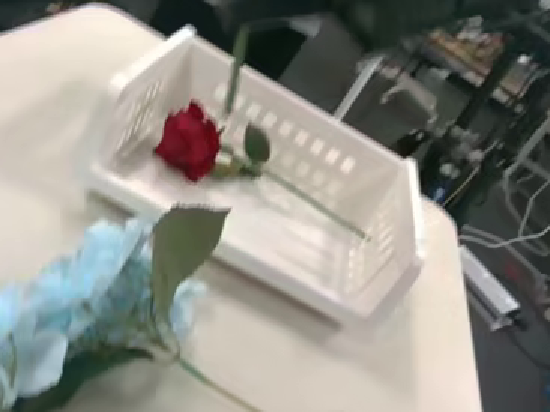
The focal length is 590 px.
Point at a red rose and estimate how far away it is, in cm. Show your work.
Pixel: (190, 142)
Opposite edges: (167, 120), (214, 162)
Span in the image = √((214 − 167)² + (162 − 120)²) = 63 px
Actual span ≈ 7.2 cm
Depth = focal length × actual span ÷ span in the image = 590 × 7.2 ÷ 63 = 67.4 cm
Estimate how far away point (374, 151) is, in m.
0.821
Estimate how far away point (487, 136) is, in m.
1.197
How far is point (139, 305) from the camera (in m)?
0.451
